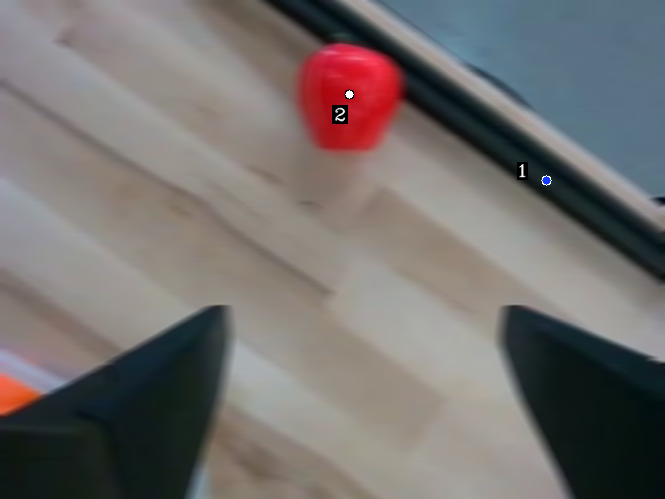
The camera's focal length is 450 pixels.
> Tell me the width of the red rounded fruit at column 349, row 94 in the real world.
around 5.7 cm
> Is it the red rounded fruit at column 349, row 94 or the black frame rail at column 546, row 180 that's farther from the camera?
the black frame rail
